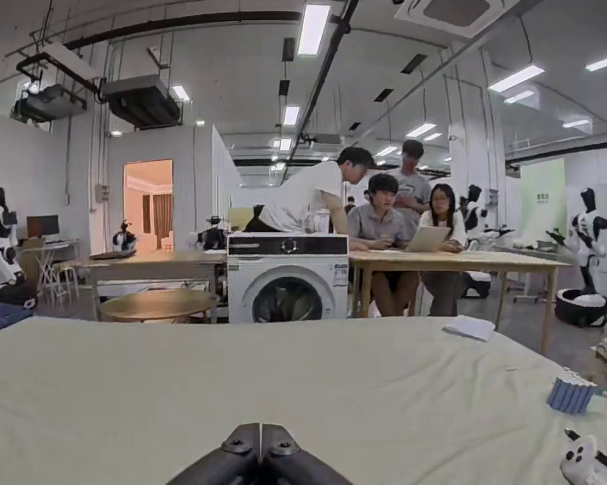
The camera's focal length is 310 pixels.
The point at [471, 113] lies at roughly 5.93 m from the camera.
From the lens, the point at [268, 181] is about 8.64 m away.
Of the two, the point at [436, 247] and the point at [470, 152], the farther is the point at [470, 152].
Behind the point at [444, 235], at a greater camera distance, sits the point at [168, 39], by 3.43 m.
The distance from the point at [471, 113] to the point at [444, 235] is 5.57 m.
